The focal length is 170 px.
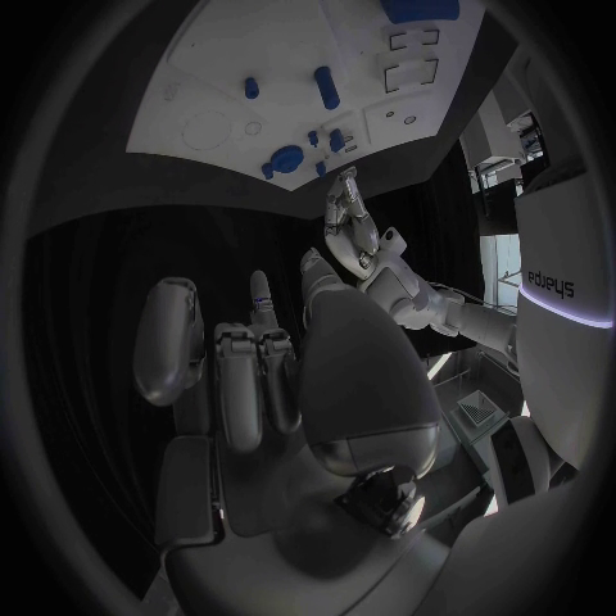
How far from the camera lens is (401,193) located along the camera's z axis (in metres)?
1.137

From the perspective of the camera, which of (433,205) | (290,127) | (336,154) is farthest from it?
(433,205)

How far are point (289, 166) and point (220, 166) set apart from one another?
12.3 centimetres

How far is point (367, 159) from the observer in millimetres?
348

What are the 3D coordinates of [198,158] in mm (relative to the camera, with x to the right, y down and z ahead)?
(-152, -173, 185)

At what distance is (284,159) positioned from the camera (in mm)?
256

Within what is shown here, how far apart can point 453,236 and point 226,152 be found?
5.190ft

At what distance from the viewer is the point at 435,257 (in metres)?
1.207

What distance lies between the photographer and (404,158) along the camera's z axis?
13.85 inches

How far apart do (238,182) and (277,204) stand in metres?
0.210

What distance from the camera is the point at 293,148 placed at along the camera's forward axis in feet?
0.798

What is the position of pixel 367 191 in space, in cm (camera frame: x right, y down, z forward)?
(25.5, -36.7, 59.6)

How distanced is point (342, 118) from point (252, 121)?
5.16 inches

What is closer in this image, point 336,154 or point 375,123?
point 375,123

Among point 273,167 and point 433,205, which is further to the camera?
point 433,205

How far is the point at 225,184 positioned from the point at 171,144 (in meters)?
0.156

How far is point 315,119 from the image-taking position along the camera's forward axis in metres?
0.194

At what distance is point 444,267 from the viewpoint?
1.156 m

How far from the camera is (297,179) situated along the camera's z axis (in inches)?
14.63

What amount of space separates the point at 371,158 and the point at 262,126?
29.5cm

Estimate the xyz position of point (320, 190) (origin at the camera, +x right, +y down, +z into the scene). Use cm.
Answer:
(5.3, -29.0, 48.6)

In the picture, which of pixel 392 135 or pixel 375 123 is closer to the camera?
pixel 375 123

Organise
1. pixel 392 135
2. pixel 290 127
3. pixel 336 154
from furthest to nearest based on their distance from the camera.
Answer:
pixel 336 154 > pixel 392 135 > pixel 290 127
